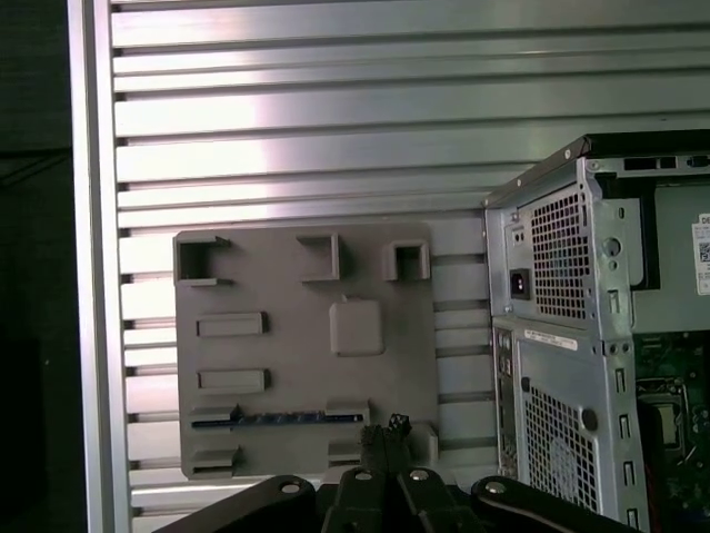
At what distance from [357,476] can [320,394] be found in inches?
10.61

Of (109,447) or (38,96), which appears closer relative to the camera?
(109,447)

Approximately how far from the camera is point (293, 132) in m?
0.387

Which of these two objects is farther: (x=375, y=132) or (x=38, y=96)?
(x=38, y=96)

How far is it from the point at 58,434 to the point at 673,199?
1.408 metres

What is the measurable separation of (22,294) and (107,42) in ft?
3.540

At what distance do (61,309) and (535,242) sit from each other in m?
1.264

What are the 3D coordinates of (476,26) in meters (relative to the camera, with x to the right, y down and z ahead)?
(0.108, -0.215, 0.393)

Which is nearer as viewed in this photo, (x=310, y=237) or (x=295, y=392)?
(x=310, y=237)

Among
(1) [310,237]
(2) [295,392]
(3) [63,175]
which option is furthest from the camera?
(3) [63,175]

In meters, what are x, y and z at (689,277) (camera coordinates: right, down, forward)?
(0.174, 0.006, 0.227)

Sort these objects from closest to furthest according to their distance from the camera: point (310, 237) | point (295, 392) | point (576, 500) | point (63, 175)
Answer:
point (576, 500) < point (310, 237) < point (295, 392) < point (63, 175)

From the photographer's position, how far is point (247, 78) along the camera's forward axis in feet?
1.273

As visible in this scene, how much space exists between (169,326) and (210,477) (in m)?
0.128

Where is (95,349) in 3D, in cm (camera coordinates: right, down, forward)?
(-22.3, 7.2, 37.4)

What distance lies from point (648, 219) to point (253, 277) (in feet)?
0.922

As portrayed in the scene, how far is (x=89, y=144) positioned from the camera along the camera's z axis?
0.382m

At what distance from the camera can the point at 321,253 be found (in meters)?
0.374

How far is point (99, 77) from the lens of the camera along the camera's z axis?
38.4 cm

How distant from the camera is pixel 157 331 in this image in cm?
37.6

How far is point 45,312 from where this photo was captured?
46.20 inches

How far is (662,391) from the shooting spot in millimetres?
362

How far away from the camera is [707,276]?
22.8cm
